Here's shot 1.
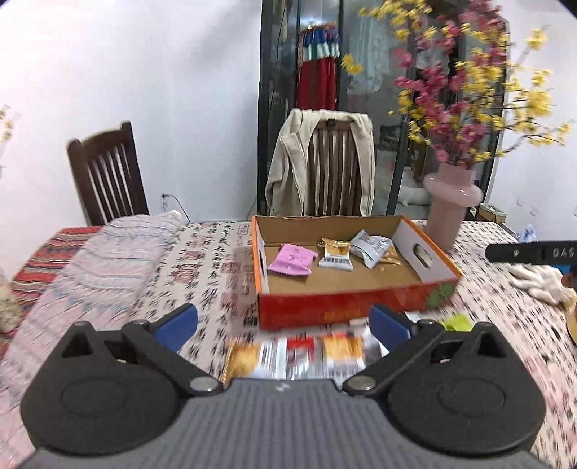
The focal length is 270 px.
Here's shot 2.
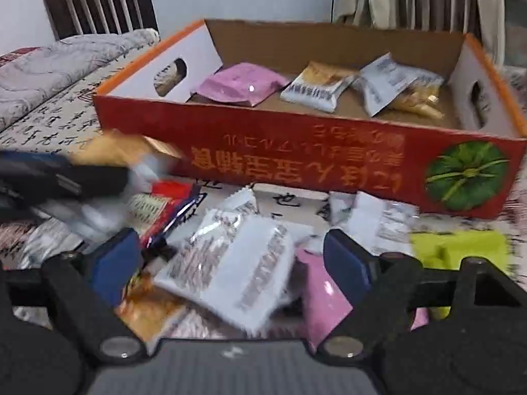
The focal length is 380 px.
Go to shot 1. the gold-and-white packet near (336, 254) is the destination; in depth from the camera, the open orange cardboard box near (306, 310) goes farther
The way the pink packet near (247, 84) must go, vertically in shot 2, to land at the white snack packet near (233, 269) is down.
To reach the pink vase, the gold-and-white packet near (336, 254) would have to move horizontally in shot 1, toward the right.
